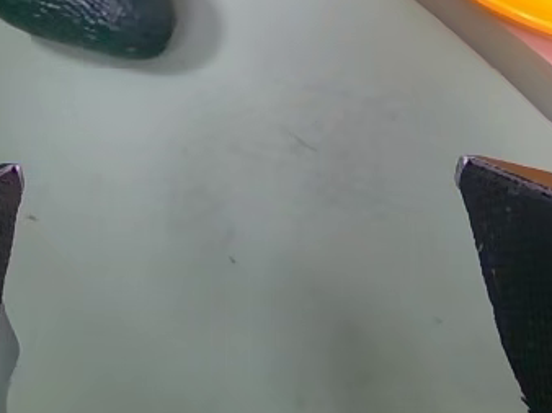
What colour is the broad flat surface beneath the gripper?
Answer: It is a pale greenish grey.
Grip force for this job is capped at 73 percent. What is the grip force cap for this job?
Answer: The grip force is capped at 73 percent.
How far apart, point to point, are the spot at <320, 294> and the spot at <154, 18>?
Answer: 10.6 cm.
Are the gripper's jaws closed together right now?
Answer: No, they're wide apart.
In this picture, how far from the camera is the spot at <320, 294>?
Answer: 19.0 cm.
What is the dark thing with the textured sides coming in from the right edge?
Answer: It is one of the gripper's fingers.
